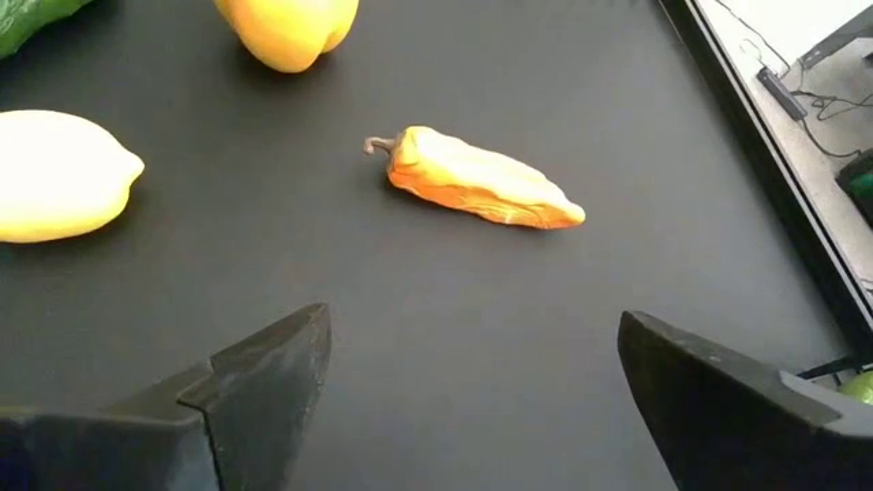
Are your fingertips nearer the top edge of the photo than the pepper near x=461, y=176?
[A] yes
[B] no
B

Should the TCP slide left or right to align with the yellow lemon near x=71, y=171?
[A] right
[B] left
B

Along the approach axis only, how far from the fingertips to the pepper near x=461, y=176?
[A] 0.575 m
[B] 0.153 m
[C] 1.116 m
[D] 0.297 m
B

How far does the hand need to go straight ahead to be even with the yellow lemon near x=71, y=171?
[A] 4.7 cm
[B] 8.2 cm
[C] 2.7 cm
B

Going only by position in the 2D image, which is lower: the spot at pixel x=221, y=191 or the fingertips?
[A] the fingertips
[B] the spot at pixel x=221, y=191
A

